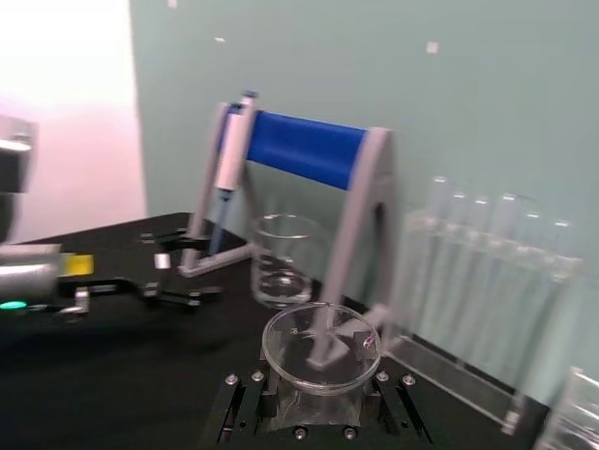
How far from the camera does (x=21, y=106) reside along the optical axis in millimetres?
842

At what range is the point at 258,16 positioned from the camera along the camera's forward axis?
0.613 meters

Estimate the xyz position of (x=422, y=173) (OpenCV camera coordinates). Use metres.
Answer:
(0.150, -0.063, 0.465)

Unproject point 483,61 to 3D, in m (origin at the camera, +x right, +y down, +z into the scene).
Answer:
(0.189, -0.168, 0.388)

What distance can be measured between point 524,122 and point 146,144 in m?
0.916

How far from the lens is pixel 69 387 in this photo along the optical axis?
395mm

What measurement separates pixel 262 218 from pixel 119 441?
1.073 feet

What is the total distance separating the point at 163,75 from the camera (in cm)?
87.6

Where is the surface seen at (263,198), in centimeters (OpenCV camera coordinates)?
(-6.6, -4.8, 71.0)

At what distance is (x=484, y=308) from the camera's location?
0.436 metres

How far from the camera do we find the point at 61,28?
33.20 inches

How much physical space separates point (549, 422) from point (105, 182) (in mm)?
1050

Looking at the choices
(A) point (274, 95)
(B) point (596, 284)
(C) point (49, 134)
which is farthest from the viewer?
(C) point (49, 134)

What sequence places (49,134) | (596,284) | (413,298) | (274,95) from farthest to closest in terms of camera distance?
(49,134)
(274,95)
(413,298)
(596,284)

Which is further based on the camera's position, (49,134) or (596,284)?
(49,134)

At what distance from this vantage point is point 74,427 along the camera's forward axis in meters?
0.351

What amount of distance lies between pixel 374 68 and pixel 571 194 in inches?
10.41

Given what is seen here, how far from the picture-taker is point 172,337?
477mm

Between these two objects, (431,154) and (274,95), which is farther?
(274,95)

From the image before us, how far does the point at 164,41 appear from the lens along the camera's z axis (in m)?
0.839

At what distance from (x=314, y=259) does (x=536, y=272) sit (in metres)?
0.330

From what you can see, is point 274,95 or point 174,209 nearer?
point 274,95

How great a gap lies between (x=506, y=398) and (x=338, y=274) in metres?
0.230
